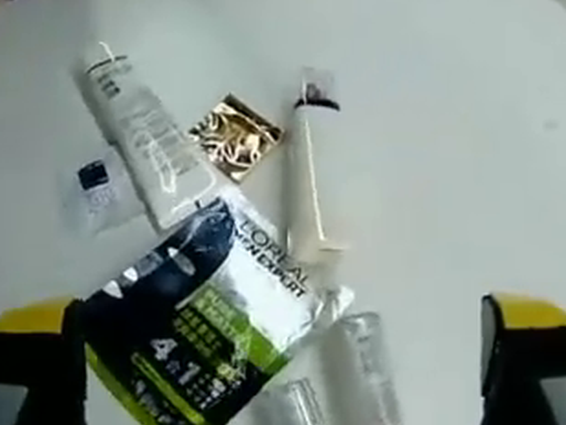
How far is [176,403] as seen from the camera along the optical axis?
0.668 ft

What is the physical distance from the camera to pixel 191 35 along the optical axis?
363 mm

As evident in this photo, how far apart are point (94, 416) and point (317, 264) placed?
0.179m

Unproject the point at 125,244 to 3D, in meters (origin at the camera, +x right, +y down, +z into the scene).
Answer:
(-0.106, 0.025, 0.248)

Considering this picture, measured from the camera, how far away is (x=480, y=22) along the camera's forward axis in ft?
1.634

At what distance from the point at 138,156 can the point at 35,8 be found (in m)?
0.291

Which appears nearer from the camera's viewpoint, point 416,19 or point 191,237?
point 191,237

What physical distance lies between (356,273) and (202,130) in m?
0.164

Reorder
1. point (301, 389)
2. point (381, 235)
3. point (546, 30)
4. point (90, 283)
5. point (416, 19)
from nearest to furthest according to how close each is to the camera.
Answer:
point (301, 389) → point (90, 283) → point (381, 235) → point (416, 19) → point (546, 30)

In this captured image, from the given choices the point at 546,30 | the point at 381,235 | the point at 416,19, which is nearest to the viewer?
the point at 381,235

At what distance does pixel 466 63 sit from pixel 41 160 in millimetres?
484

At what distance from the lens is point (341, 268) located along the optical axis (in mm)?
267

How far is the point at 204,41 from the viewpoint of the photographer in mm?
361

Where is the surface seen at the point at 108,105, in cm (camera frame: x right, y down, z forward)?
(-13.7, -7.9, 27.2)

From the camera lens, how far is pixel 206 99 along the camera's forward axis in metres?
0.323

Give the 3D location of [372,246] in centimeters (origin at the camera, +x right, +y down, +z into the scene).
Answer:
(6.6, 2.6, 28.0)

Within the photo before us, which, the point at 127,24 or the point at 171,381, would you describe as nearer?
the point at 171,381

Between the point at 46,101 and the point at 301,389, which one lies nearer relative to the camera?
the point at 301,389

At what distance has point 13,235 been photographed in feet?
0.753

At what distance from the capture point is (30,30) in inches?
12.92

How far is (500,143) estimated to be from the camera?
362 mm

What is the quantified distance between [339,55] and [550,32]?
20.52 inches

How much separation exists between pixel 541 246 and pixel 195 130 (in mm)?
331
